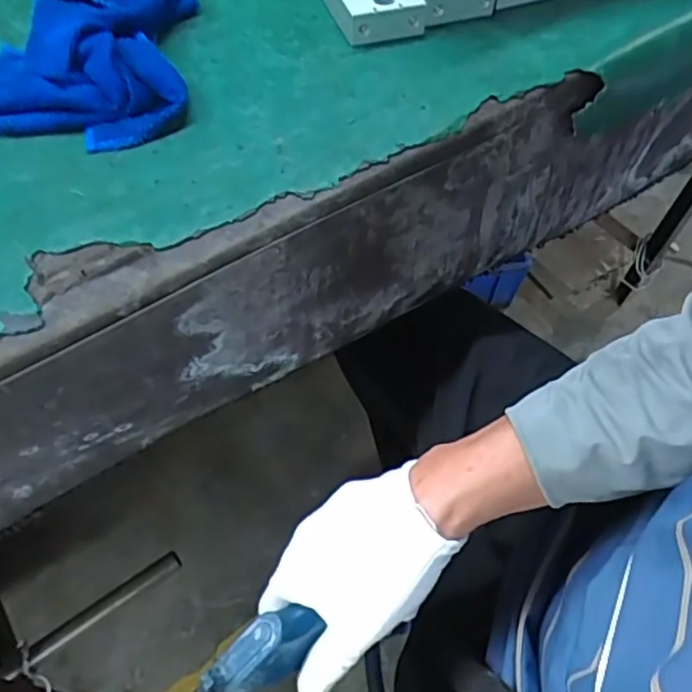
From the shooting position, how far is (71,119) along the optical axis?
0.381 metres

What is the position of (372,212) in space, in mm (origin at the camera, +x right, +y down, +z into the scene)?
(17, -89, 403)

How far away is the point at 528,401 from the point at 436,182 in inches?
6.56

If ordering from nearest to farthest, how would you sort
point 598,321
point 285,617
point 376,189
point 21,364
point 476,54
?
point 21,364 < point 285,617 < point 376,189 < point 476,54 < point 598,321

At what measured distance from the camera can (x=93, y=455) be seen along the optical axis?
1.425 ft

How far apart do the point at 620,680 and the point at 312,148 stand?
0.336 meters

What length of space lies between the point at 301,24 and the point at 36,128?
0.682ft

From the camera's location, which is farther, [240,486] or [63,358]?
[240,486]

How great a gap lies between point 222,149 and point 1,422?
204 millimetres

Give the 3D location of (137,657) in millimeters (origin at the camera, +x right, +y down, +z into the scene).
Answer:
(-296, 443, 887)

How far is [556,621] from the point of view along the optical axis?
380 millimetres

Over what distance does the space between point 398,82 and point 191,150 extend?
0.149 m

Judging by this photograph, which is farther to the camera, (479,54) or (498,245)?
(498,245)

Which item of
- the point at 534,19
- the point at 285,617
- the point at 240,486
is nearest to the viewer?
the point at 285,617

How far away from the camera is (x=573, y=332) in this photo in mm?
1214

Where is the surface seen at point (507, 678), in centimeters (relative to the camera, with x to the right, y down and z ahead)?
(10.0, 20.4, 38.1)

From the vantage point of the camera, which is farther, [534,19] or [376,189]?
[534,19]

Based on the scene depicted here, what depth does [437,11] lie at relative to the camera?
455mm

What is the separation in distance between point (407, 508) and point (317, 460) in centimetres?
72.9

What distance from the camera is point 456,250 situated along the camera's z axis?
1.619 ft

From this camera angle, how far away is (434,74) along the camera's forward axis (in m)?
0.423

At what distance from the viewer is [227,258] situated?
0.352 m

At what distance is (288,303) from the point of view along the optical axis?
41.0cm
